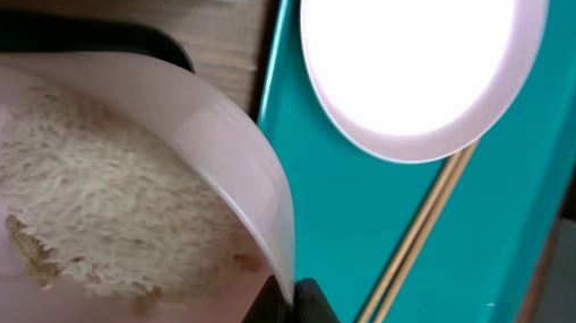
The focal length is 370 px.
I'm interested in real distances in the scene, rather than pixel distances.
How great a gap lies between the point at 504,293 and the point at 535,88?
20.4cm

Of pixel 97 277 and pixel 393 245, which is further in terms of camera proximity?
pixel 393 245

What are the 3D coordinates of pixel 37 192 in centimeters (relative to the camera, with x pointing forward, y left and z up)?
(11.6, 7.9, -1.0)

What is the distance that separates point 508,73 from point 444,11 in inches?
2.79

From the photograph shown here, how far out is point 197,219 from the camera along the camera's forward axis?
12.0 centimetres

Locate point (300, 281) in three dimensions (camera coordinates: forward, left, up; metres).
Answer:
(0.087, -0.003, -0.029)

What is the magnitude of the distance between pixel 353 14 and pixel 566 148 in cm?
25.0

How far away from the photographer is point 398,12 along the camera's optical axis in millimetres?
236

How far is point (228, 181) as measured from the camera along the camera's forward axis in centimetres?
7.5

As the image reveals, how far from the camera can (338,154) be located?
0.255 m

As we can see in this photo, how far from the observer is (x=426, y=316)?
13.29 inches

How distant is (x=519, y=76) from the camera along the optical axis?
0.265 meters

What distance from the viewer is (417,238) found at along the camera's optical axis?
29.7cm

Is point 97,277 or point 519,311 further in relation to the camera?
point 519,311

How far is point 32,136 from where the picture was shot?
0.353ft

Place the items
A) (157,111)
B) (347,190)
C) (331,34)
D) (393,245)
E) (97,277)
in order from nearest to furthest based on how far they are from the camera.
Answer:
1. (157,111)
2. (97,277)
3. (331,34)
4. (347,190)
5. (393,245)

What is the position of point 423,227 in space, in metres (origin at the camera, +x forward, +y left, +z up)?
(0.295, -0.110, -0.054)

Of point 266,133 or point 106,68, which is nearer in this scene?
point 106,68

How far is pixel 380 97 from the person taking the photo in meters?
0.249

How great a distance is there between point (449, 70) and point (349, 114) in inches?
3.39

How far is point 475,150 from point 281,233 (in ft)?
0.870

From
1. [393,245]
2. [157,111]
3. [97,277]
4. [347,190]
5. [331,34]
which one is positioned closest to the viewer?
[157,111]

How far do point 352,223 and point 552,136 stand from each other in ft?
0.694
